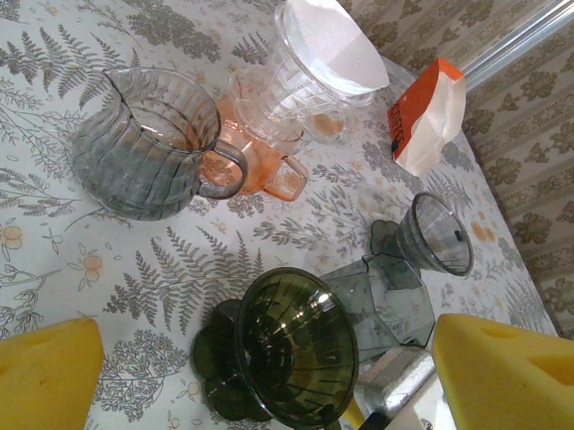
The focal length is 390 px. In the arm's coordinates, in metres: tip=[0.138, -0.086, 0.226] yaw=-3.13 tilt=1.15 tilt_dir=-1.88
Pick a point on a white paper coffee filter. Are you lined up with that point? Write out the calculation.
White paper coffee filter: at (333, 37)
Spot straight below the gripper: (71, 408)
Error right in the image: about 0.096 m
Error up in the image: about 0.250 m
Image right, in the arm's axes = (cos(yaw), sin(yaw)) = (cos(-3.13), sin(-3.13)) = (-1.000, -0.012)
Image up, in the arm's axes = (-sin(yaw), cos(yaw)) = (0.012, -1.000)
Move = error right * image right + error up * image up = 0.096 * (-1.000, -0.012) + 0.250 * (0.012, -1.000) = (-0.093, -0.251) m
Goal = tip + move = (0.138, -0.086) + (-0.093, -0.251) = (0.045, -0.337) m
Length of the move = sqrt((-0.093)^2 + (-0.251)^2) = 0.268 m
Lined up (within 0.02 m)? 0.268 >= 0.02, so no
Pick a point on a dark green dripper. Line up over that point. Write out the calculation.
Dark green dripper: at (298, 357)
Spot straight below the gripper: (71, 408)
Error right in the image: about 0.150 m
Error up in the image: about 0.040 m
Image right, in the arm's axes = (cos(yaw), sin(yaw)) = (cos(-3.13), sin(-3.13)) = (-1.000, -0.012)
Image up, in the arm's axes = (-sin(yaw), cos(yaw)) = (0.012, -1.000)
Move = error right * image right + error up * image up = 0.150 * (-1.000, -0.012) + 0.040 * (0.012, -1.000) = (-0.150, -0.042) m
Goal = tip + move = (0.138, -0.086) + (-0.150, -0.042) = (-0.012, -0.128) m
Length of the move = sqrt((-0.150)^2 + (-0.042)^2) = 0.156 m
Lined up to begin with (within 0.02 m)? 0.156 >= 0.02, so no
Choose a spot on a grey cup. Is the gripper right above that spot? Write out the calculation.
Grey cup: at (387, 301)
Spot straight below the gripper: (71, 408)
Error right in the image: about 0.202 m
Error up in the image: about 0.079 m
Image right, in the arm's axes = (cos(yaw), sin(yaw)) = (cos(-3.13), sin(-3.13)) = (-1.000, -0.012)
Image up, in the arm's axes = (-sin(yaw), cos(yaw)) = (0.012, -1.000)
Move = error right * image right + error up * image up = 0.202 * (-1.000, -0.012) + 0.079 * (0.012, -1.000) = (-0.201, -0.081) m
Goal = tip + move = (0.138, -0.086) + (-0.201, -0.081) = (-0.063, -0.167) m
Length of the move = sqrt((-0.201)^2 + (-0.081)^2) = 0.217 m
Lined up (within 0.02 m)? 0.217 >= 0.02, so no
